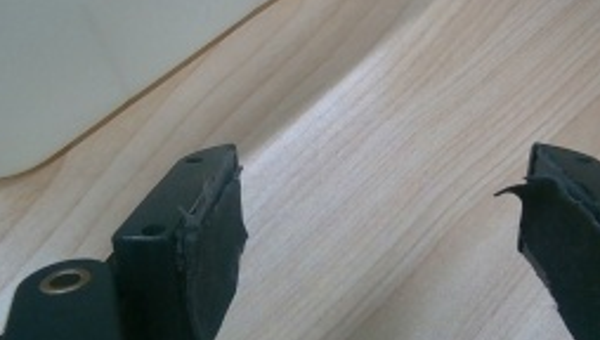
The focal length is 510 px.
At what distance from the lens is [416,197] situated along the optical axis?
160mm

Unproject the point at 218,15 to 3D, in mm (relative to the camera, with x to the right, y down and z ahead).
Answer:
(-27, -52, 179)

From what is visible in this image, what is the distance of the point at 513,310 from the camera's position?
0.142m

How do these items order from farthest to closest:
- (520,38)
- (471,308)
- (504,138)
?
(520,38) > (504,138) > (471,308)

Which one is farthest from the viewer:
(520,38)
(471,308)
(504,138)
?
(520,38)

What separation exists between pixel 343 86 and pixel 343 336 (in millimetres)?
86

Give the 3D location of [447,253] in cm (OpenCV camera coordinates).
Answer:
(4.5, 2.5, 15.1)

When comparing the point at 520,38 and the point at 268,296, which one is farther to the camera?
the point at 520,38

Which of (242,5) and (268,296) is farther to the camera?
(242,5)

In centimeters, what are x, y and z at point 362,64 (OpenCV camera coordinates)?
(2.3, -3.8, 18.5)

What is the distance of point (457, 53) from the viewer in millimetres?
187

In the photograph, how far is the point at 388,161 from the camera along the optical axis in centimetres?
16.6

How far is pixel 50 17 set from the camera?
13.1cm

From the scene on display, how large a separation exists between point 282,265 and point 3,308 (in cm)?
7.7

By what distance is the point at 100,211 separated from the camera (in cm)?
16.0

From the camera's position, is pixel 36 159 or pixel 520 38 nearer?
pixel 36 159

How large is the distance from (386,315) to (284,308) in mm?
29

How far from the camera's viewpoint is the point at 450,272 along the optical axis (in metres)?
0.148

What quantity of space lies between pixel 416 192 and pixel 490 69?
59 millimetres

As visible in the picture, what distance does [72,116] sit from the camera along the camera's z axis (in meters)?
0.160

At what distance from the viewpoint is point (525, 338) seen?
138mm

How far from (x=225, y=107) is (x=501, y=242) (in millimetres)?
100

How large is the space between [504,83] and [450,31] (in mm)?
30
